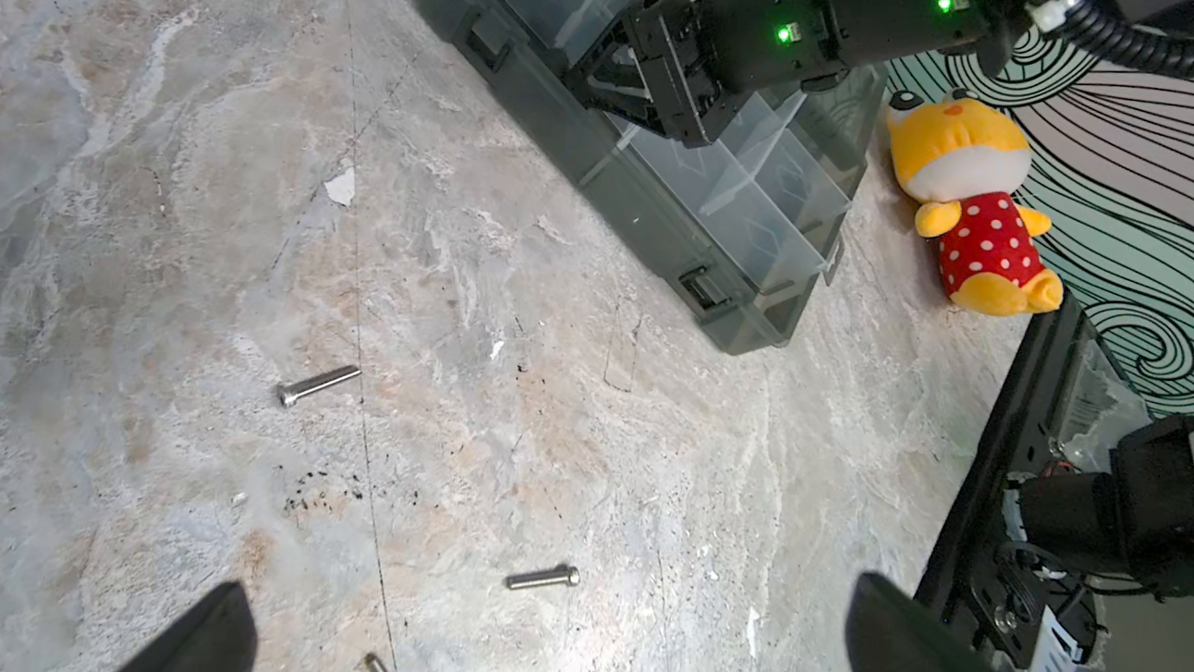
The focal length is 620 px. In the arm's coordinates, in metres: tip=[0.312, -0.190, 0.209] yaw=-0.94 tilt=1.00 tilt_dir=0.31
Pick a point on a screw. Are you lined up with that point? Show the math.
Screw: pixel (563, 574)
Spot straight below the gripper: (339, 579)
Gap right in the picture ≈ 0.104 m
Gap up in the picture ≈ 0.001 m
Picture right, in the arm's axes = (cos(yaw), sin(yaw)) = (cos(-0.94), sin(-0.94)) = (0.590, -0.808)
Picture up, in the arm's axes = (-sin(yaw), cos(yaw)) = (0.808, 0.590)
Move = gap right × picture right + gap up × picture up = 0.104 × (0.590, -0.808) + 0.001 × (0.808, 0.590) = (0.062, -0.083) m
Goal = tip + move = (0.312, -0.190) + (0.062, -0.083) = (0.374, -0.273) m
Length of the move = √(0.062² + (-0.083)²) = 0.104 m
Lined up (within 0.02 m)? 0.104 ≥ 0.02, so no
